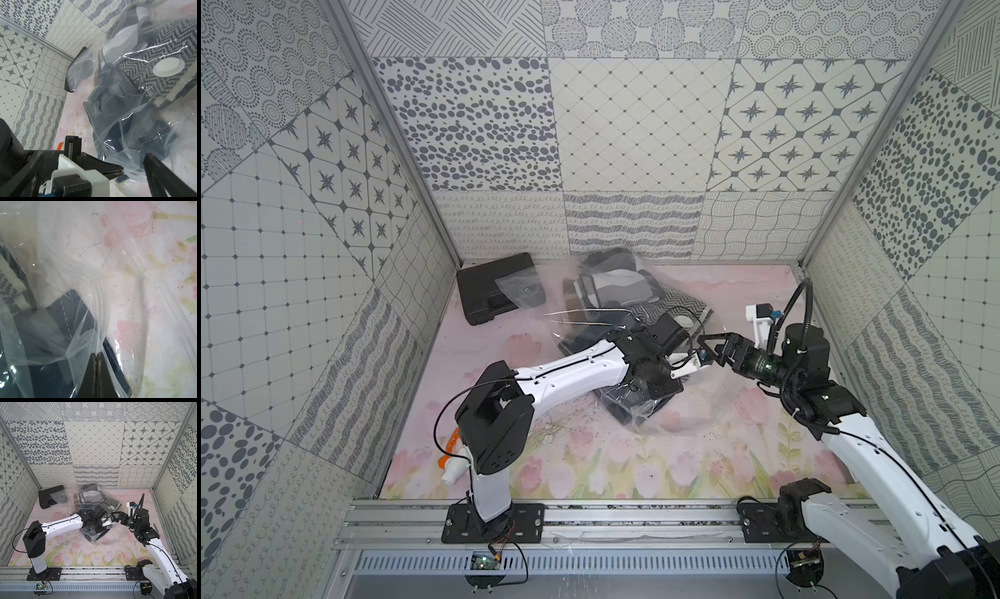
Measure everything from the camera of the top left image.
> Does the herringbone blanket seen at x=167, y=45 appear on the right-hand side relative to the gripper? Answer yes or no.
Yes.
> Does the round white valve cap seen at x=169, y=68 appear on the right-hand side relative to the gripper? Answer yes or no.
Yes.
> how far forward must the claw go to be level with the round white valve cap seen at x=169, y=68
About 17.3 cm.
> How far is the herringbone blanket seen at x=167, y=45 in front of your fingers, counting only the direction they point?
About 21.2 cm.
